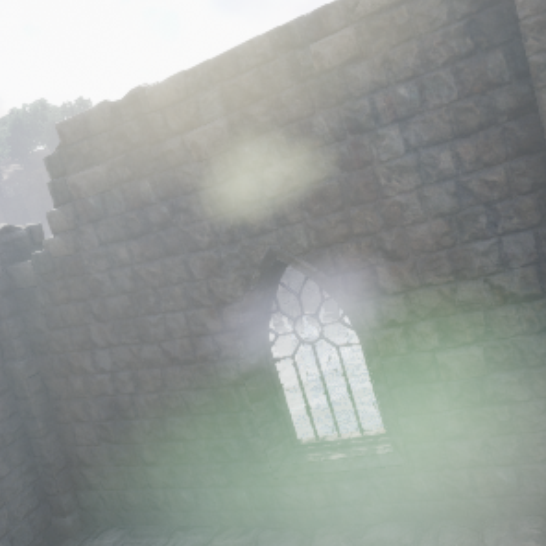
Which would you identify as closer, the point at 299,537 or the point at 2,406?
the point at 299,537

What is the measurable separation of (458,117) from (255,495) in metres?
6.33

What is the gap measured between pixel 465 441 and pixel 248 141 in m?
4.84

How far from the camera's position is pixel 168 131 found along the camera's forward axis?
8.18m

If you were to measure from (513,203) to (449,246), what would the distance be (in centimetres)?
89

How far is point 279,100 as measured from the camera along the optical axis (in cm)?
743

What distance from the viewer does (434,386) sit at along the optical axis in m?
7.72

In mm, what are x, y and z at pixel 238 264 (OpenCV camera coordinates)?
(-481, -141, 8326)

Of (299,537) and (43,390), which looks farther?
(43,390)

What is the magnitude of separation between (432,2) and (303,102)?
1884 mm

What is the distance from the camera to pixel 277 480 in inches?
359

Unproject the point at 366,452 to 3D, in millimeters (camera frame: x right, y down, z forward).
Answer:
(1309, 2498, 8445)

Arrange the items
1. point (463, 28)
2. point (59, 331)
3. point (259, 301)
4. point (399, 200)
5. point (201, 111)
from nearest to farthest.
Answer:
point (463, 28) < point (399, 200) < point (201, 111) < point (259, 301) < point (59, 331)

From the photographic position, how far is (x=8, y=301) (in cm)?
1025

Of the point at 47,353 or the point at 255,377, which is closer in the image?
the point at 255,377

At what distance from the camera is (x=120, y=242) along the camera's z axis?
358 inches

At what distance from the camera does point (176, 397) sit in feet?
30.9

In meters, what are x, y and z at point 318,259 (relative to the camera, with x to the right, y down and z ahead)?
(0.60, -0.21, 7.83)

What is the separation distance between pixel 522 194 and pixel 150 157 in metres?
5.01

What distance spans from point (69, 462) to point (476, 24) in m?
9.53

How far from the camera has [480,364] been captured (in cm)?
737

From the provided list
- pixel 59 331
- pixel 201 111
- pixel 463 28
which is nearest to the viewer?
pixel 463 28

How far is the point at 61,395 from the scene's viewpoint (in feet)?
34.3
